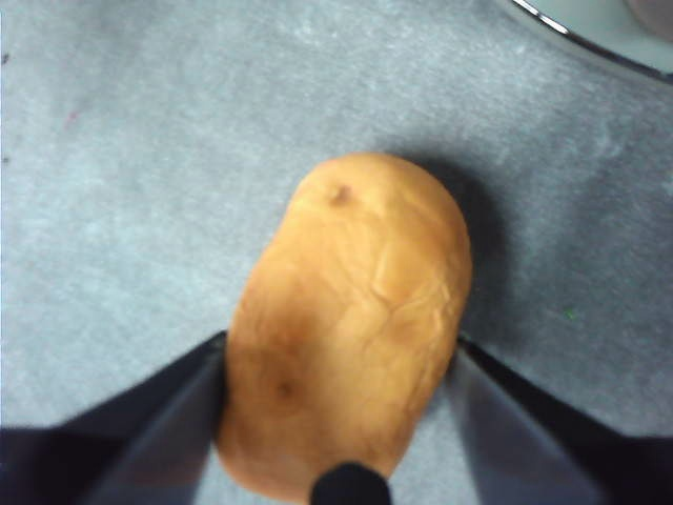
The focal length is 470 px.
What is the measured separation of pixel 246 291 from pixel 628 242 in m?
0.11

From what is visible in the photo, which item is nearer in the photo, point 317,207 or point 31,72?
point 317,207

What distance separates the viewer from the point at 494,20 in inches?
5.77

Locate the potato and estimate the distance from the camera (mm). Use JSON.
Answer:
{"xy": [352, 327], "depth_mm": 98}

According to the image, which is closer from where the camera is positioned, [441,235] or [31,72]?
[441,235]

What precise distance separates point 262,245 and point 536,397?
0.326ft

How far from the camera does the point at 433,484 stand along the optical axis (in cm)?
14.6

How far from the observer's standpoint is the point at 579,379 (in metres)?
0.14

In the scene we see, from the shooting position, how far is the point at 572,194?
0.14 m

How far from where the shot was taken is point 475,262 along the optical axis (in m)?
0.15

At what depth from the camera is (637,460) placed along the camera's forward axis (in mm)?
62

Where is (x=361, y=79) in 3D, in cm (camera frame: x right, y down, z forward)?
(0.5, -5.7, 15.6)

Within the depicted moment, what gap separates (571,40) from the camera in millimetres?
136

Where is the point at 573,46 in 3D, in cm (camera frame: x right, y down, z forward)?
(6.6, -5.9, 13.8)

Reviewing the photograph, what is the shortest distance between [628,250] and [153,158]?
0.522 feet

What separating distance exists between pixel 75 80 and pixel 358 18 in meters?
0.11

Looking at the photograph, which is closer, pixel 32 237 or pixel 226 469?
pixel 226 469

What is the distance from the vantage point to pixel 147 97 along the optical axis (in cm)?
17.5
